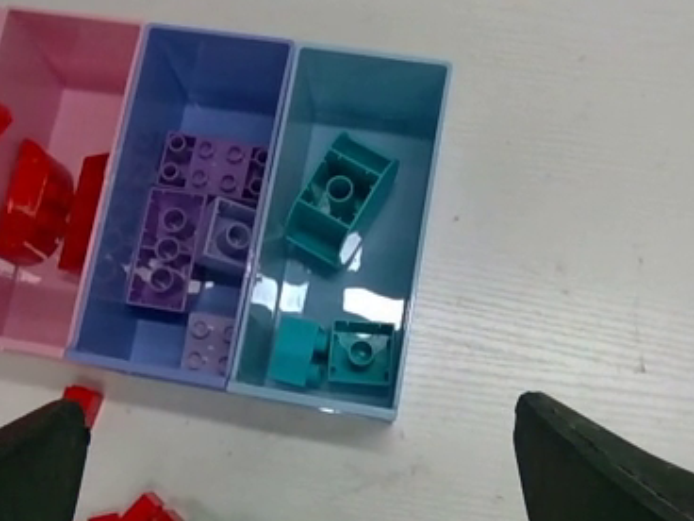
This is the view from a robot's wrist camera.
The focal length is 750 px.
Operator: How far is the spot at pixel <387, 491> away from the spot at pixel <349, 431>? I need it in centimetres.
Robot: The distance is about 3.6 centimetres.
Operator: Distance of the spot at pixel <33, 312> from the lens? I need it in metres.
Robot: It's roughly 0.402 metres from the lens.
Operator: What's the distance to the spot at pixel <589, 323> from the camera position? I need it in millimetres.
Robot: I'd estimate 388 millimetres.
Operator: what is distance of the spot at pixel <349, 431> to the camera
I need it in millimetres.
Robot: Approximately 380 millimetres.
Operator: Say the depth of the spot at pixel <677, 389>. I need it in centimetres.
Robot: Somewhere near 37.8 centimetres.
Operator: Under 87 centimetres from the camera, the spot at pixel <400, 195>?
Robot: yes
